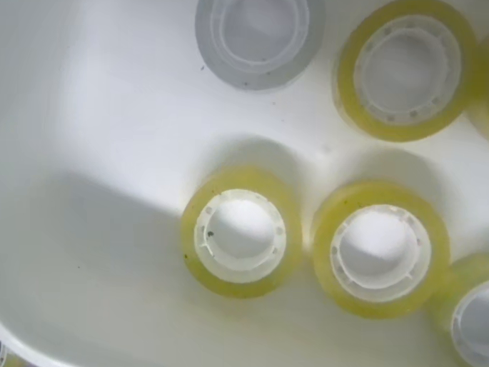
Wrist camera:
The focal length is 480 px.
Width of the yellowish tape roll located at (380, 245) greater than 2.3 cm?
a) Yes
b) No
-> a
